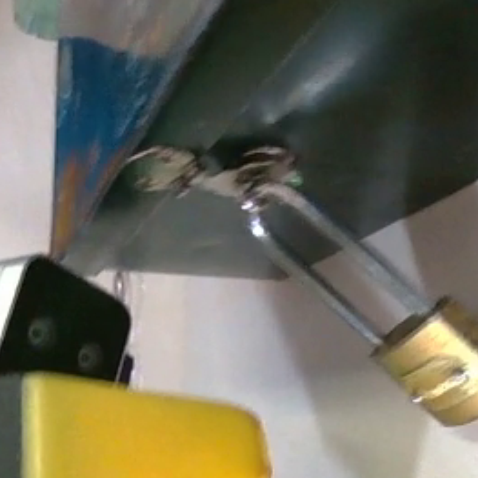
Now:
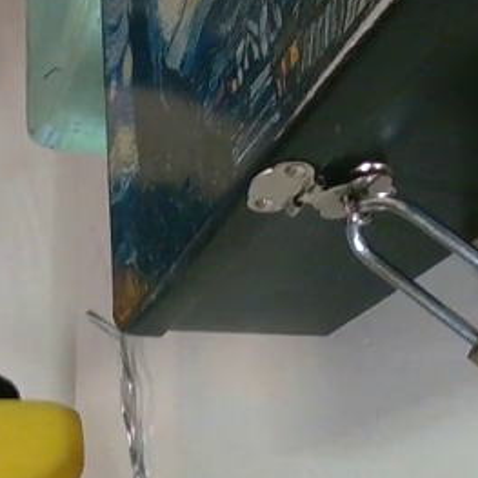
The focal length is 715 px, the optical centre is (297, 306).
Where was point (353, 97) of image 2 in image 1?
[210, 93]
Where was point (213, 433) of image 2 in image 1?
[183, 349]
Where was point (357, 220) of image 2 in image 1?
[251, 207]
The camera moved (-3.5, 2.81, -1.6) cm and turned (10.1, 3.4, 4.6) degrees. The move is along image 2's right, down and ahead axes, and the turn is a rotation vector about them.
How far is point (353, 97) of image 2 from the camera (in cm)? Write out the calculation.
In image 1: (210, 93)
Lens distortion: small
Without the rotation = (210, 93) rotated by (-10.1, -3.4, -4.6) degrees = (159, 232)
Disparity in x = 159 − 353 = -194 px
Pixels from centre = 159 − 297 = -138 px
Depth = (focal length × move right − pixels from centre × move ahead) ÷ disparity = (715 × (-3.5) − (-138) × (-1.6)) ÷ (-194) = (-2502.5 − 220.8) ÷ (-194) = -2723.3 ÷ (-194) = 14.0 cm
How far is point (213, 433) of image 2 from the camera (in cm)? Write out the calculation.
In image 1: (183, 349)
Lens distortion: small
Without the rotation = (183, 349) rotated by (-10.1, -3.4, -4.6) degrees = (144, 491)
Disparity in x = 144 − 213 = -69 px
Pixels from centre = 144 − 297 = -153 px
Depth = (focal length × move right − pixels from centre × move ahead) ÷ disparity = (715 × (-3.5) − (-153) × (-1.6)) ÷ (-69) = (-2502.5 − 244.8) ÷ (-69) = -2747.3 ÷ (-69) = 39.8 cm
